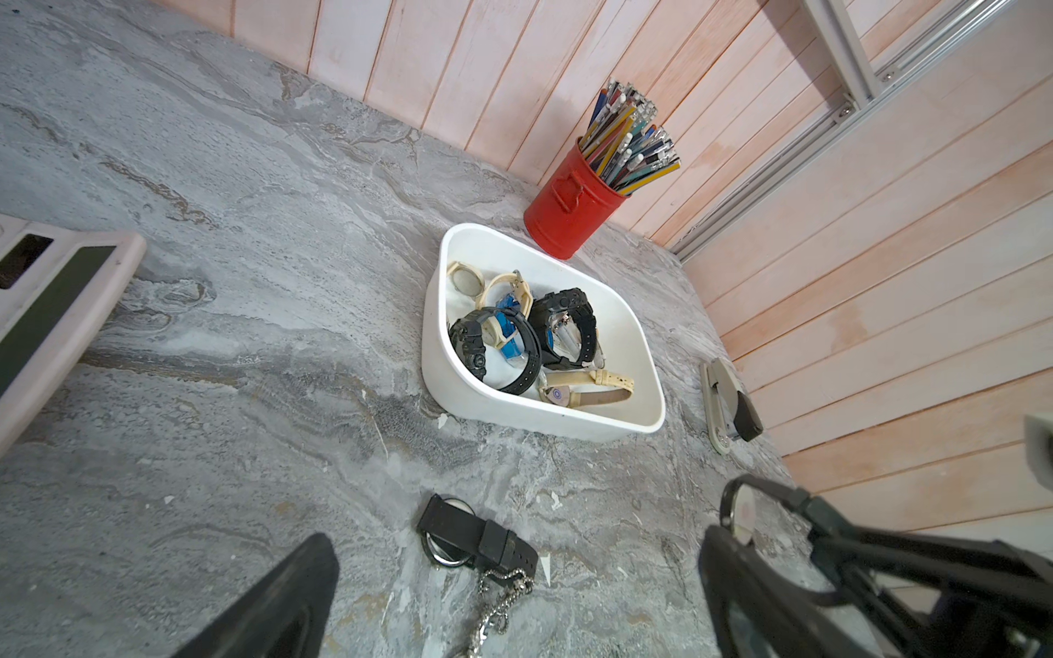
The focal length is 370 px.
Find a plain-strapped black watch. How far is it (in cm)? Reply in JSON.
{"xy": [469, 540], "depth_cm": 23.5}
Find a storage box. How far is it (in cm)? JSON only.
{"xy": [473, 245], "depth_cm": 33.9}
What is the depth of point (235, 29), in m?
0.39
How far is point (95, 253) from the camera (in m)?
0.19
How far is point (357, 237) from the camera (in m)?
0.33
